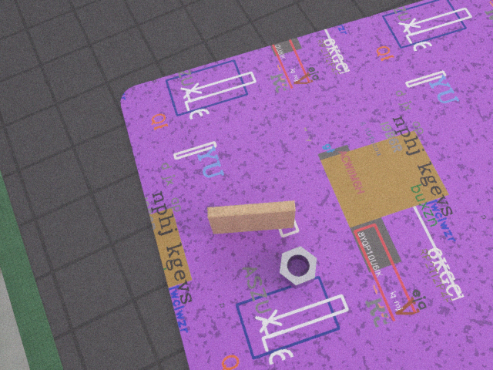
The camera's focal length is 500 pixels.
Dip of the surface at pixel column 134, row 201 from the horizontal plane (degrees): 0
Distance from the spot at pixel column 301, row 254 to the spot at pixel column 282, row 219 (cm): 3.0
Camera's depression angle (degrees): 66
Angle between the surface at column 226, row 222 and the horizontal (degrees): 90
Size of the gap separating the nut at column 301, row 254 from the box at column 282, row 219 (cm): 1.9
